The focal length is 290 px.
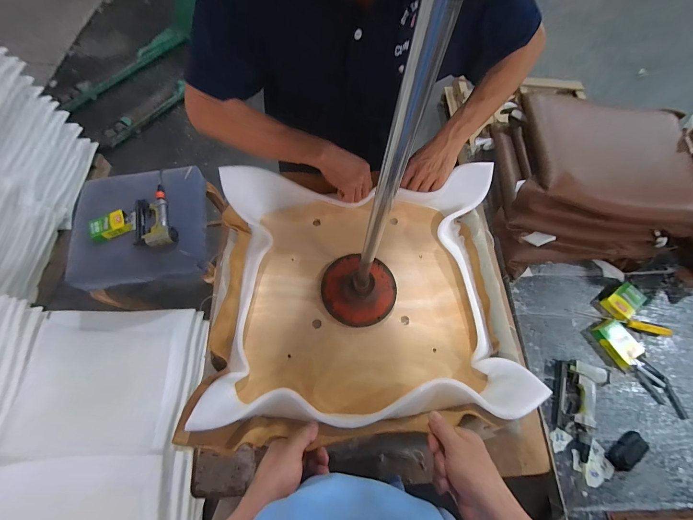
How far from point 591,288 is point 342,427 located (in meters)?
0.953

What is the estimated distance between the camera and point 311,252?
2.026 feet

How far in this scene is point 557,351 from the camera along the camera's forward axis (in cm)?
87.4

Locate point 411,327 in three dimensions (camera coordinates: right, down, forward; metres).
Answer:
(0.123, 0.128, 0.555)

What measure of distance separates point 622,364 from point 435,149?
2.814 feet

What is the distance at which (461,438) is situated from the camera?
0.407 metres

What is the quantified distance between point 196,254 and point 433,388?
0.978 meters

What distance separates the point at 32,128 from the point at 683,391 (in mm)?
2829

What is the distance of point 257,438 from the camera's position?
1.393ft

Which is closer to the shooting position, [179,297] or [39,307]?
[39,307]

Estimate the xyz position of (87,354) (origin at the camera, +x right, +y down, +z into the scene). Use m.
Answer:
(-0.984, 0.358, 1.109)

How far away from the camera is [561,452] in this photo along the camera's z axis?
77.7cm

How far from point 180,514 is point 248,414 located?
2.943 feet

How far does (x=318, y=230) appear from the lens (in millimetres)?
633

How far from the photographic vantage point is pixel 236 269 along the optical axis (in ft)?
1.829

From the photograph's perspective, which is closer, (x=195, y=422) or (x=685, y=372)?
(x=195, y=422)

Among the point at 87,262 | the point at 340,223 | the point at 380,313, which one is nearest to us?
the point at 380,313

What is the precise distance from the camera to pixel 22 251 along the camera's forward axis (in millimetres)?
1413

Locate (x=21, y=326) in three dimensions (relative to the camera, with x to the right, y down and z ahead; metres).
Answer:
(-1.182, 0.242, 1.063)

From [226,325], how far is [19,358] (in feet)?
3.680

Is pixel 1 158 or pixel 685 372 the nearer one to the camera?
pixel 685 372

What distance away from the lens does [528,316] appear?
3.024ft

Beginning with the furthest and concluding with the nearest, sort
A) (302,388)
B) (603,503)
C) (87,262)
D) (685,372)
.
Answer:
(87,262), (685,372), (603,503), (302,388)
